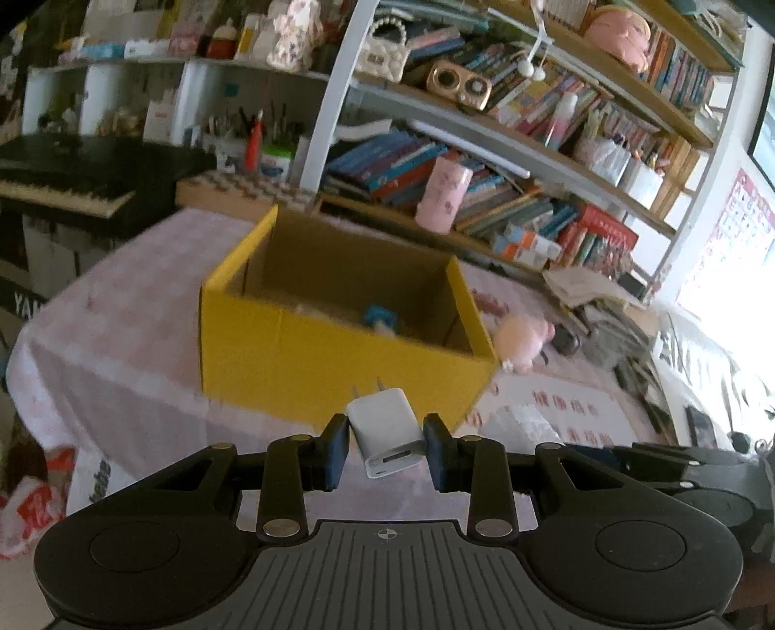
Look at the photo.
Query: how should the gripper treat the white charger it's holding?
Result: grip it by its flat plastic sides and avoid bending the metal prongs.
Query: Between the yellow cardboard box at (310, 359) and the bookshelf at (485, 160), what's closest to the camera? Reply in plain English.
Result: The yellow cardboard box is closest.
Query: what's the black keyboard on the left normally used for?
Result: playing music
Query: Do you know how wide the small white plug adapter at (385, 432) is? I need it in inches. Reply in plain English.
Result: Somewhere near 1.0 inches.
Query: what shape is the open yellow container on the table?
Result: rectangular box
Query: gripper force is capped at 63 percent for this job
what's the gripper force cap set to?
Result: 63 percent
